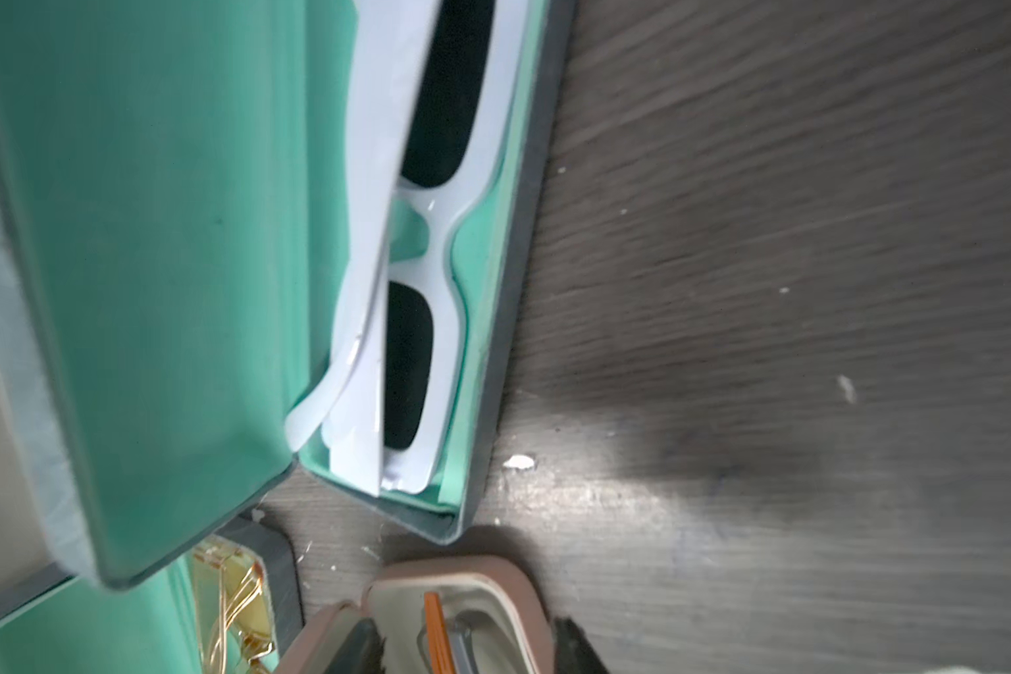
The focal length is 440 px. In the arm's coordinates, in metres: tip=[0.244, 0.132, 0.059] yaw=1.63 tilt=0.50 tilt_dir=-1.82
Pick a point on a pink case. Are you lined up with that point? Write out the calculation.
Pink case: pixel (406, 619)
Going straight down, the gripper lands at: (559, 512)
Gap right in the picture ≈ -0.049 m
Gap up in the picture ≈ -0.046 m
Picture right, in the arm's axes = (cos(yaw), sin(yaw)) = (cos(1.63), sin(1.63)) = (-0.059, 0.998)
Picture up, in the arm's axes = (-sin(yaw), cos(yaw)) = (-0.998, -0.059)
Move = gap right × picture right + gap up × picture up = -0.049 × (-0.059, 0.998) + (-0.046) × (-0.998, -0.059) = (0.049, -0.046) m
Target = tip + move = (0.244, 0.132) + (0.049, -0.046) = (0.293, 0.086) m
Distance to move = √(0.049² + (-0.046)²) = 0.067 m
Lined up (within 0.02 m)? 0.067 ≥ 0.02, so no
